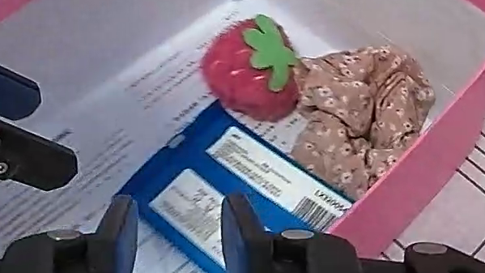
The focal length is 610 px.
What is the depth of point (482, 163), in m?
0.33
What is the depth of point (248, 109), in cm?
35.8
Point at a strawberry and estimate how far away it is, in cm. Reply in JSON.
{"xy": [248, 63], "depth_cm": 35.4}
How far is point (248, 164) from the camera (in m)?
0.33
